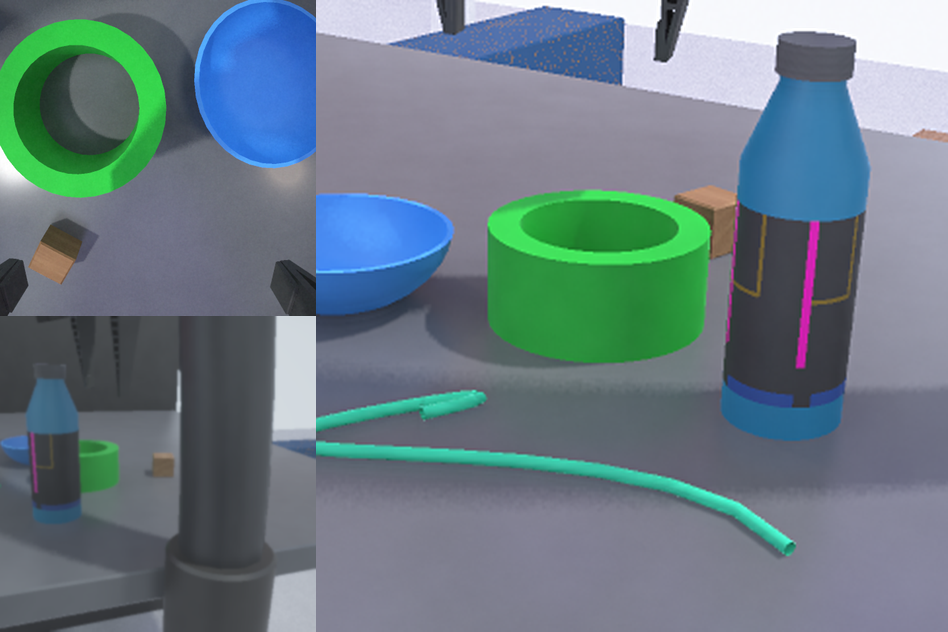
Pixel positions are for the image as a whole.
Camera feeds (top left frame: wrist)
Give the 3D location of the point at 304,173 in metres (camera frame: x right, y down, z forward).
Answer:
(0.127, 0.013, 0.228)

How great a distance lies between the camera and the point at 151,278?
24.6cm

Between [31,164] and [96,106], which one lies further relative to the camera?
[96,106]

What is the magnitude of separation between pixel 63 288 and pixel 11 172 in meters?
0.12

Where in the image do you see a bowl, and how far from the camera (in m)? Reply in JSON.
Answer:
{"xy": [269, 83], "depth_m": 0.204}

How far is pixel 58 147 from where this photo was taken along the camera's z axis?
20.5 centimetres

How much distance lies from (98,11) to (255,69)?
122mm

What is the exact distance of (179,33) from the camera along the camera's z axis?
0.640ft

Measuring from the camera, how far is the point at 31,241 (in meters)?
0.23

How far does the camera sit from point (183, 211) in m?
0.23

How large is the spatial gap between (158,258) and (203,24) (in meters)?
0.19

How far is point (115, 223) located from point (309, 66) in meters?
0.20

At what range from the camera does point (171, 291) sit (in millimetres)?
251

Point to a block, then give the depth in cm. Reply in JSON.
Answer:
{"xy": [55, 254], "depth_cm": 20.0}

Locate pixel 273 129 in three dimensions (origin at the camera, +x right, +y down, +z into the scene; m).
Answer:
(0.089, -0.022, 0.209)

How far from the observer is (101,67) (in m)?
0.20

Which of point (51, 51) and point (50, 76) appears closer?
point (51, 51)

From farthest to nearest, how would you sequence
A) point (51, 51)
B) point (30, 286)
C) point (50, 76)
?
point (30, 286), point (50, 76), point (51, 51)

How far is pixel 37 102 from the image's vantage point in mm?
196
